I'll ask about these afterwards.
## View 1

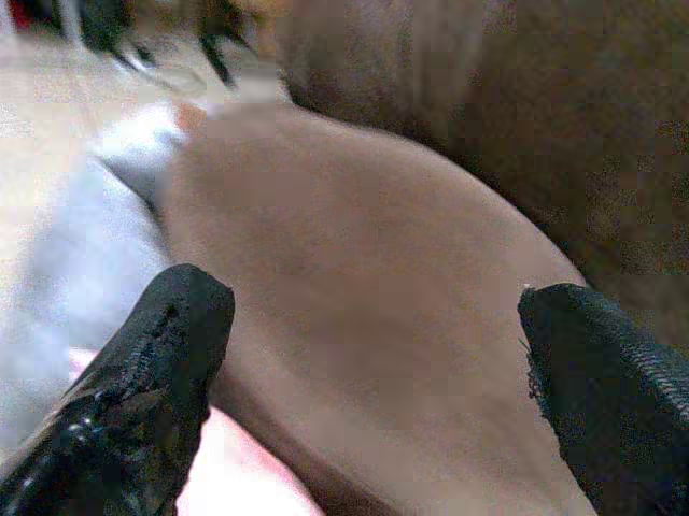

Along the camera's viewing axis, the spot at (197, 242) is forty-seven centimetres out.
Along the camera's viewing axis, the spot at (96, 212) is fifty centimetres out.
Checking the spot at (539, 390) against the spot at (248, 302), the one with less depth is the spot at (539, 390).
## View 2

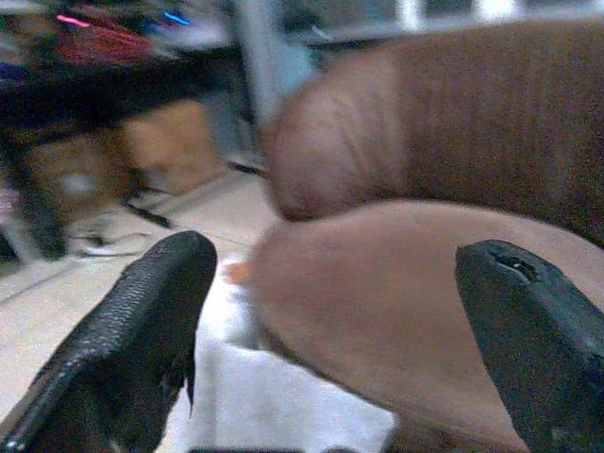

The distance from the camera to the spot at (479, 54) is eighty-one centimetres.
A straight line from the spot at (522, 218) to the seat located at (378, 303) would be forty-three centimetres long.
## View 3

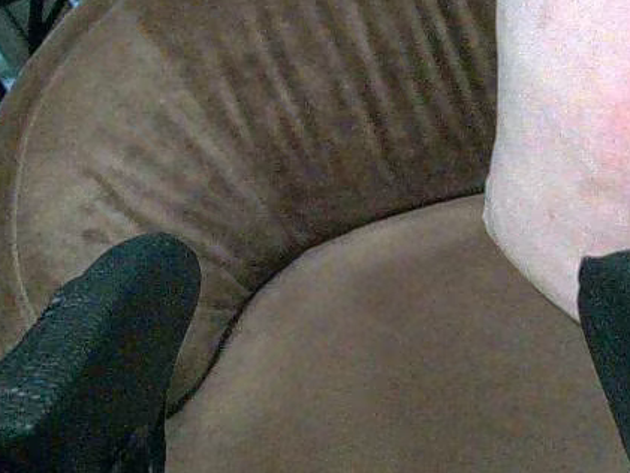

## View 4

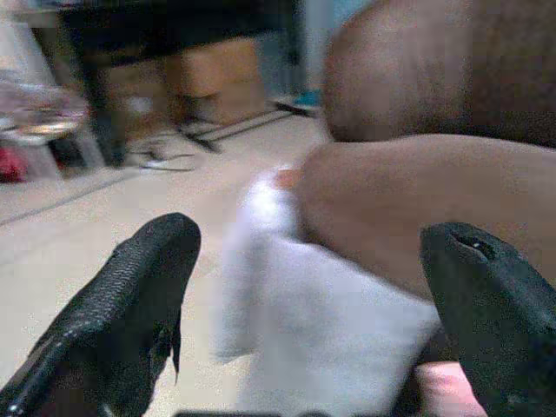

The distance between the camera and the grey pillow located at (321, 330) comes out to forty-nine centimetres.
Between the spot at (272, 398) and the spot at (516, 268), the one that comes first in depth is the spot at (516, 268).
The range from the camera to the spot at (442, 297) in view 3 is sixty-two centimetres.
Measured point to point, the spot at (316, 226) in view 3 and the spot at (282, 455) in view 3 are twenty-eight centimetres apart.
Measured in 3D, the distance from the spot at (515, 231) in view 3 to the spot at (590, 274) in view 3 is forty-six centimetres.
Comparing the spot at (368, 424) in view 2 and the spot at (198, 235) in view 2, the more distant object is the spot at (368, 424) in view 2.
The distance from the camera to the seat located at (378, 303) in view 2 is fifty-seven centimetres.
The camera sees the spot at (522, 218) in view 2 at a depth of eighty centimetres.
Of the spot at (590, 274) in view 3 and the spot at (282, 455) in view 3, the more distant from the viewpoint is the spot at (282, 455) in view 3.
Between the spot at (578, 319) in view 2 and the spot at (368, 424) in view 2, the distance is forty-seven centimetres.
